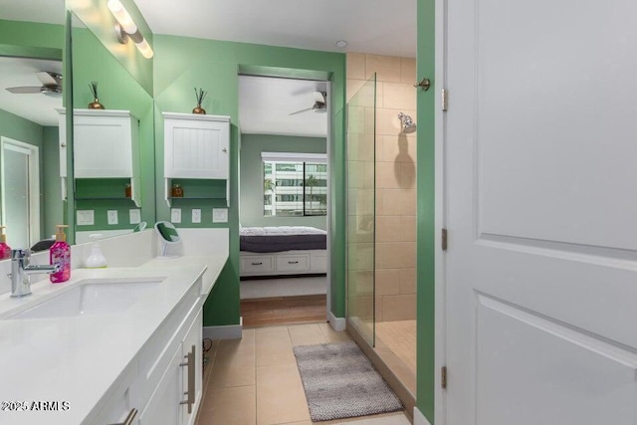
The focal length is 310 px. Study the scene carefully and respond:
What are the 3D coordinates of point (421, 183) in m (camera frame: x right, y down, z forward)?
(0.53, -0.15, 1.58)

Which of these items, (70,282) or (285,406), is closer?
(70,282)

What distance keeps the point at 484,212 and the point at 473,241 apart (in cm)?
12

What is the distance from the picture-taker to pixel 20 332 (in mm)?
743

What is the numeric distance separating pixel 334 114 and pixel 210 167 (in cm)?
131

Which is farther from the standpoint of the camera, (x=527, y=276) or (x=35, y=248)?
(x=35, y=248)

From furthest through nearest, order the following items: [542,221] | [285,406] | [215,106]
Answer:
[215,106], [285,406], [542,221]

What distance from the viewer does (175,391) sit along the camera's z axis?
110 cm

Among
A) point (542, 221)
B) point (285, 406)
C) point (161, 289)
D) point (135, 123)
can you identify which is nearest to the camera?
point (542, 221)

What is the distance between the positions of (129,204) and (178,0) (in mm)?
1481

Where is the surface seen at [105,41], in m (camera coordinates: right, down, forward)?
(-1.31, -1.05, 1.89)

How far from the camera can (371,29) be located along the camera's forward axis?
256 centimetres

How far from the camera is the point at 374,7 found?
90.0 inches

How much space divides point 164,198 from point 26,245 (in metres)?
1.60

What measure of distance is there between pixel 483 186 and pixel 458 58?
1.78ft

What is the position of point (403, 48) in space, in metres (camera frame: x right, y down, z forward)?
(0.79, -1.52, 2.86)

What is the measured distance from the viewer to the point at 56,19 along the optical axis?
4.49ft

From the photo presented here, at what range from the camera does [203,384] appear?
206cm

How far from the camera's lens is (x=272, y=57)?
2.82 metres

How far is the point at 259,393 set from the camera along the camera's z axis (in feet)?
6.44

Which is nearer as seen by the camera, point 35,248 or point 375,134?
point 35,248

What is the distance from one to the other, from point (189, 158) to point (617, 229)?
2.65 m

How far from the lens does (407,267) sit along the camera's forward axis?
3023 mm
